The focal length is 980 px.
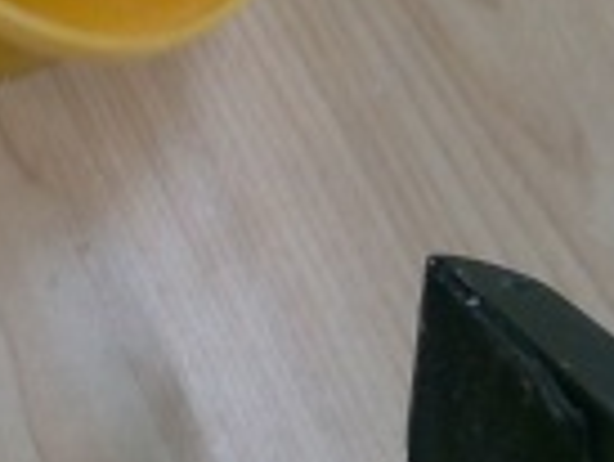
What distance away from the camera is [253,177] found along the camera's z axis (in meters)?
0.17

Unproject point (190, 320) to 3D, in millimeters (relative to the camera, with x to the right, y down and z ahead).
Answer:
(-20, 15, 163)

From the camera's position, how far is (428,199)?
0.18 meters

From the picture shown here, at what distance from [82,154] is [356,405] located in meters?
0.06

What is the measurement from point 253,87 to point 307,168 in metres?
0.02

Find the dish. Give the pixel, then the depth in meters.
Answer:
[56, 2], 0.123 meters

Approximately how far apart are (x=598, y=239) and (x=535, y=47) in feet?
0.12

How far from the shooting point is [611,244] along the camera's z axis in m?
0.19

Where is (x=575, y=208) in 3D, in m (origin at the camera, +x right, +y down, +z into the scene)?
(0.047, -0.004, 0.191)

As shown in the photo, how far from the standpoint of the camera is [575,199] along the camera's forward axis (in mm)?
192

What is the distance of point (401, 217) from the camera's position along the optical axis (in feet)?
0.59

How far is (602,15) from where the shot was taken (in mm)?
202

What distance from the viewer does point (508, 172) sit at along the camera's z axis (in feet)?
0.62

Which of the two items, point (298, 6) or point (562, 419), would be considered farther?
point (298, 6)

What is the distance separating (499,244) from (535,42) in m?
0.04

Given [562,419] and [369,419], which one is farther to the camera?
[369,419]

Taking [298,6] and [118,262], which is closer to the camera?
[118,262]

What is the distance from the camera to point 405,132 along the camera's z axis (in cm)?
18.4
